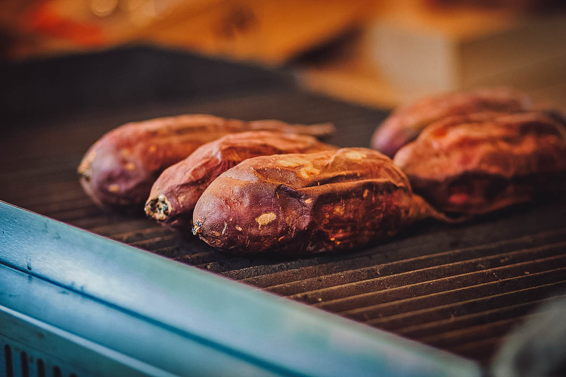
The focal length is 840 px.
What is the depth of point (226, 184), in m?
0.49
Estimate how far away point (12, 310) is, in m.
0.49
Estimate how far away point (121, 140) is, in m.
0.56
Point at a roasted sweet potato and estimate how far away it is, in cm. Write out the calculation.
Position in the image: (158, 151)
Edge pixels: (81, 176), (333, 126)
Size in the image = sqrt((333 - 81)^2 + (176 - 126)^2) = 257 px
Actual size ≈ 17.0 cm
Distance from the camera = focal length * actual size / size in the image = 840 * 17.0 / 257 = 55.6 cm
